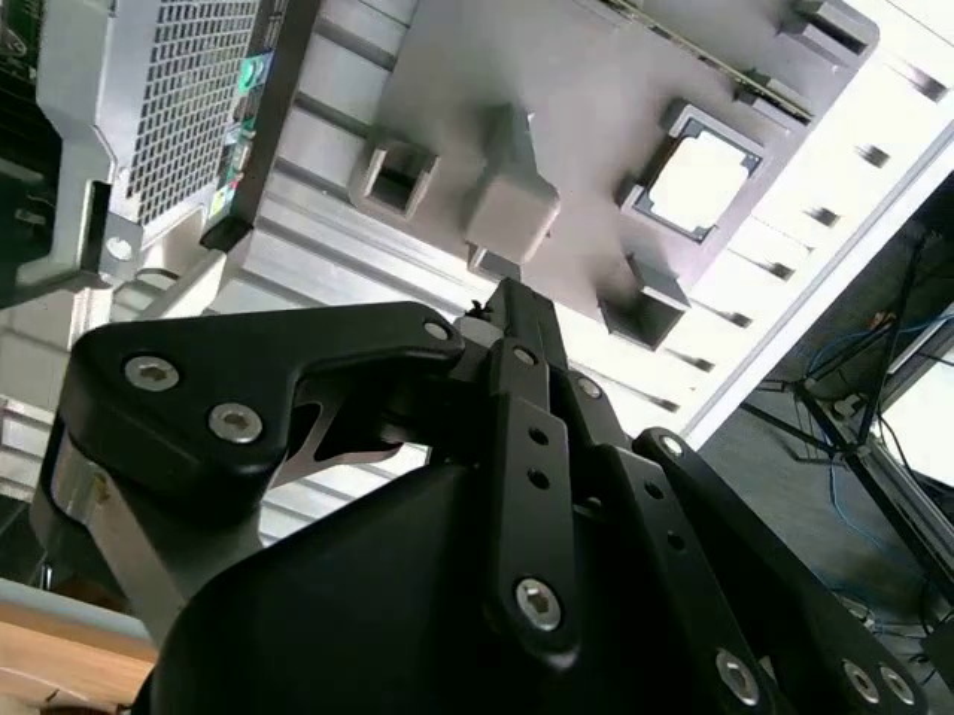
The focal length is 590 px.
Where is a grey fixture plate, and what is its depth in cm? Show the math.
Position in the image: (598, 81)
Endpoints: (395, 68), (738, 223)
Size in pixels = sqrt((738 - 395)**2 + (223 - 68)**2) = 376 px
Physical size ~ 21.5 cm
Depth = focal length * physical size / size in pixels = 590 * 21.5 / 376 = 33.7 cm
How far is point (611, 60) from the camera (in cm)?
30.5
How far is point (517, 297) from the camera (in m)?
0.160
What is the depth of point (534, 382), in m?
0.113
